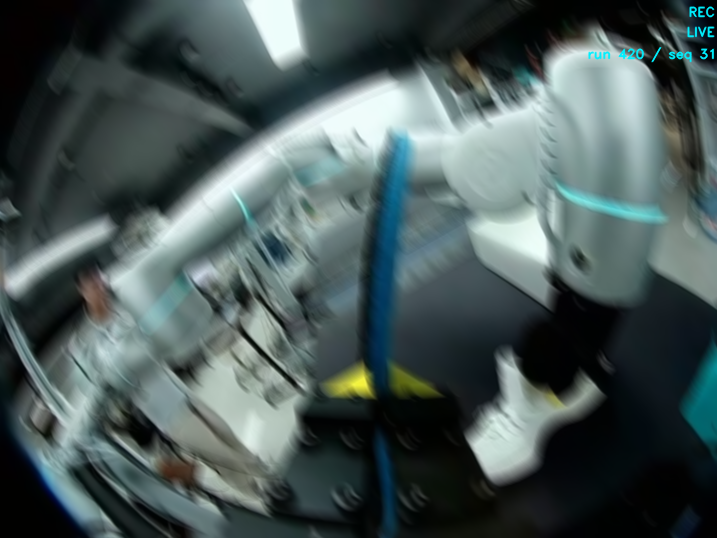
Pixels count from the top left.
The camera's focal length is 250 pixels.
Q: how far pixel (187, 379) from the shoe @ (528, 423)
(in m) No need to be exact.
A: 4.8m
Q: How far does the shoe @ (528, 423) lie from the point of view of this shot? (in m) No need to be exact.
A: 0.2m
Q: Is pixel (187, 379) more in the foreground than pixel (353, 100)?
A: Yes
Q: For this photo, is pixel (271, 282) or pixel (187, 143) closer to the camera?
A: Pixel (271, 282)
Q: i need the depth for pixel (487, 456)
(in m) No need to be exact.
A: 0.2m
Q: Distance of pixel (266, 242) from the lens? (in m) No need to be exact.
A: 3.5m
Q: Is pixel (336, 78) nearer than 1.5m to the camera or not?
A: No
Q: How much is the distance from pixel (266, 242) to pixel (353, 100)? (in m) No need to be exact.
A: 3.0m
